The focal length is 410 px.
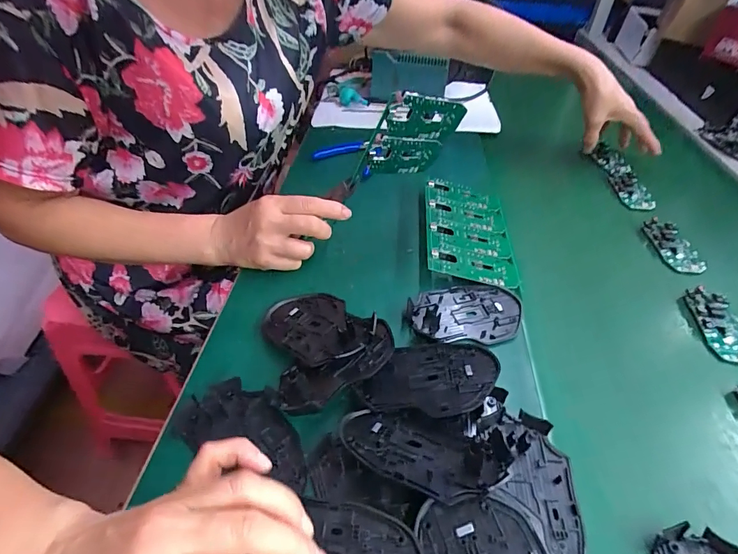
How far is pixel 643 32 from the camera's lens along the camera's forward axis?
38.68 inches

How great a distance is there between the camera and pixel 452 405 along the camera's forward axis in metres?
0.310

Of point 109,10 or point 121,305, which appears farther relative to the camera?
point 121,305

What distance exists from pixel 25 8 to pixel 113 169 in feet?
0.581

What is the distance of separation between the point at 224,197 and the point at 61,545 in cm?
41.3

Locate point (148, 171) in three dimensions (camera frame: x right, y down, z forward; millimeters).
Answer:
(-255, -123, 480)

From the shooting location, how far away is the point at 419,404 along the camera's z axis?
0.318 m

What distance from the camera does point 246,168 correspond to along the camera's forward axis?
1.748ft

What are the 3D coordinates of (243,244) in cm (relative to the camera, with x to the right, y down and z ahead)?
(-13.4, -3.5, 44.1)

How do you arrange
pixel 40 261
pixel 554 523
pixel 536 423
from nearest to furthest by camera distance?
1. pixel 554 523
2. pixel 536 423
3. pixel 40 261

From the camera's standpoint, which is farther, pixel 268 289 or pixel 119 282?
pixel 119 282

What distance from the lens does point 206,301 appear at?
2.095 ft

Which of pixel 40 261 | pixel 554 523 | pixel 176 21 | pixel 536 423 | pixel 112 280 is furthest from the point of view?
pixel 40 261

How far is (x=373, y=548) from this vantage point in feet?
0.793

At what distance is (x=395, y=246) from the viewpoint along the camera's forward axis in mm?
480

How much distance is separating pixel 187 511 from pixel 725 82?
1.057m

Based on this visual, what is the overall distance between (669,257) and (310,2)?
1.746 feet

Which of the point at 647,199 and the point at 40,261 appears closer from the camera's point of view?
the point at 647,199

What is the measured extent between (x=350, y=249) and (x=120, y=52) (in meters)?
0.288

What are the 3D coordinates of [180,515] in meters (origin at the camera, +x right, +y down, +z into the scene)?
(-0.092, 0.117, 0.202)

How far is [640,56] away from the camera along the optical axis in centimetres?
99.2

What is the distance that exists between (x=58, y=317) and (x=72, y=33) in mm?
550

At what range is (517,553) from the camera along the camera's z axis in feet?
0.778
